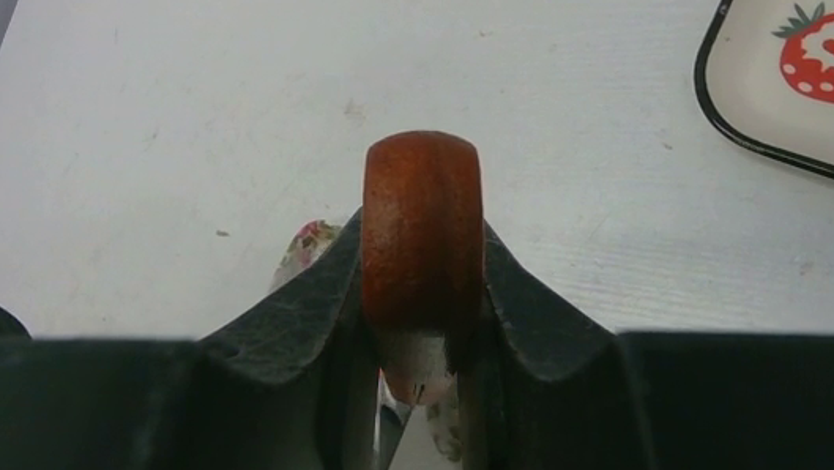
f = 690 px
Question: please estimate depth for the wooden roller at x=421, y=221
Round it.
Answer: Roughly 3 inches.

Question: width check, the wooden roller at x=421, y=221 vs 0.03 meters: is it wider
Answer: no

